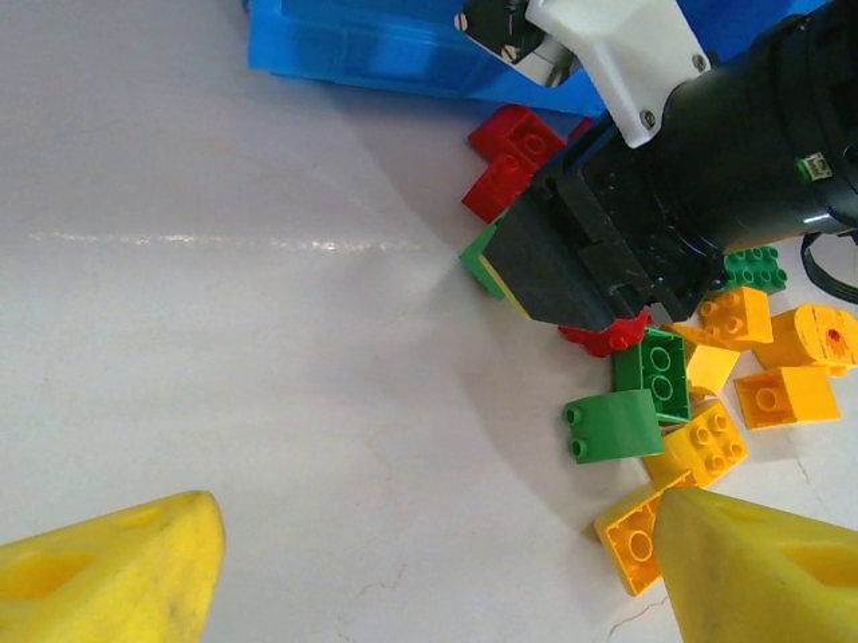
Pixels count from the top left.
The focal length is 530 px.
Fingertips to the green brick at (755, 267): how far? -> 32.7 centimetres
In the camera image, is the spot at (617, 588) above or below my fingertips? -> Below
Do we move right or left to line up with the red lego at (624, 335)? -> Right
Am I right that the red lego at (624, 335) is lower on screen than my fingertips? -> No
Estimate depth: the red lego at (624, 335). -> 26.7 centimetres
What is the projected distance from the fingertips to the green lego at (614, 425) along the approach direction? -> 13.8 centimetres
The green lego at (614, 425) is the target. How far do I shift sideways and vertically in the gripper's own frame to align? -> 8.7 centimetres to the right / 8.3 centimetres down
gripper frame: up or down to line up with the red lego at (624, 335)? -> Down
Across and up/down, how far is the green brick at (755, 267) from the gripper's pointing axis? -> 20.6 centimetres to the right / 4.3 centimetres down
